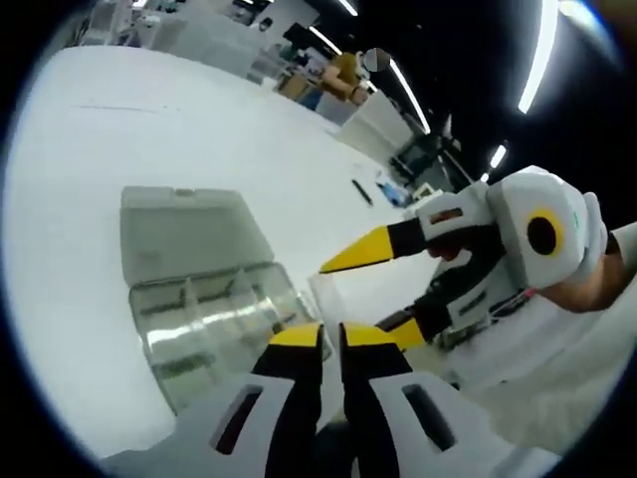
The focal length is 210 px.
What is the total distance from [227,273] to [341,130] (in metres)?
1.056

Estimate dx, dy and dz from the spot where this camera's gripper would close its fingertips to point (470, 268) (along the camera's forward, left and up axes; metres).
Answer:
(0.007, -0.110, 0.023)

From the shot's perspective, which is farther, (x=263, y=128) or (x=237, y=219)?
(x=263, y=128)

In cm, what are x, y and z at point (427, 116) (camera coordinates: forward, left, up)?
(437.2, -254.5, 295.4)

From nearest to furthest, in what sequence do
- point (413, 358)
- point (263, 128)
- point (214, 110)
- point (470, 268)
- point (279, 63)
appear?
point (470, 268) → point (214, 110) → point (263, 128) → point (413, 358) → point (279, 63)

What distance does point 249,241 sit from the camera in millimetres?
247

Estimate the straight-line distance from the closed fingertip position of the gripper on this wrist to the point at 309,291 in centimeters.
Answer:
17.4

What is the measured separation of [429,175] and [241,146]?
17.415 feet

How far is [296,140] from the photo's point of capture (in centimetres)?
64.2

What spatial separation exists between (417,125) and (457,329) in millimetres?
5668

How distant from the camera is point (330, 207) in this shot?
504 millimetres

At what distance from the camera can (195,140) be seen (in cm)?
30.9

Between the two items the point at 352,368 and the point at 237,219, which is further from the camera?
the point at 237,219

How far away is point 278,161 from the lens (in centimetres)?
46.9

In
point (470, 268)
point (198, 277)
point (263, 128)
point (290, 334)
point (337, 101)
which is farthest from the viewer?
point (337, 101)

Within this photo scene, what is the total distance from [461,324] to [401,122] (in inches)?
58.69

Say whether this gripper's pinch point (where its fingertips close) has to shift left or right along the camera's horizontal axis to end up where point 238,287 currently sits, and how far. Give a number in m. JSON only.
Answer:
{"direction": "left", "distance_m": 0.085}

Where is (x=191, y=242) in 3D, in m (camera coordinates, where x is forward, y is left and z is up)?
(0.201, 0.152, -0.012)

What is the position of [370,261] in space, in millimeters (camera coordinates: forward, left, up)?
(124, -26, -18)

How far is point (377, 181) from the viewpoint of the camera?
105.9 centimetres

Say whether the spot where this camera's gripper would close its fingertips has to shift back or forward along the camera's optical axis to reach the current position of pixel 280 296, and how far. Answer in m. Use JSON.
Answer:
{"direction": "forward", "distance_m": 0.101}

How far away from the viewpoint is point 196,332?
0.156 m

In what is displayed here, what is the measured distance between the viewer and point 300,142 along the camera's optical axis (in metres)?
0.654

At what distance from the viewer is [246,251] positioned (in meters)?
0.243

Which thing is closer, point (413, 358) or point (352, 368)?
point (352, 368)

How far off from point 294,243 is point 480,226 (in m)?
0.271

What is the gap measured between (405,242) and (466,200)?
0.055 m
